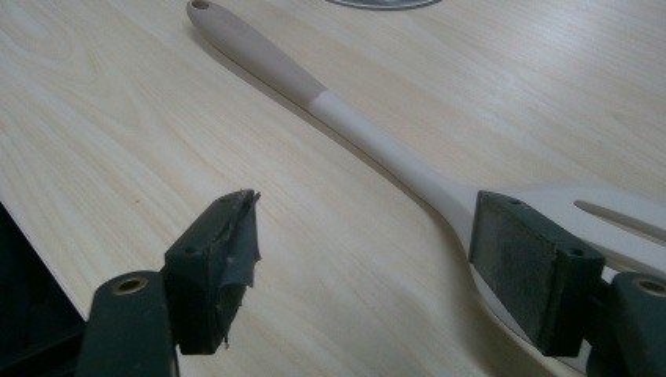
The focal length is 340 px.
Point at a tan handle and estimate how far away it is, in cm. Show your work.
Pixel: (228, 32)
Edge pixels: (242, 67), (264, 36)
Span in the image = sqrt((264 - 242)^2 + (67 - 36)^2) = 38 px
True span ≈ 2.4 cm
Distance from the camera = focal length * true span / span in the image = 340 * 2.4 / 38 = 21.5 cm
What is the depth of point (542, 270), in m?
0.071
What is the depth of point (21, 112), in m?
0.174
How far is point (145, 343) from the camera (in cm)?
5.0
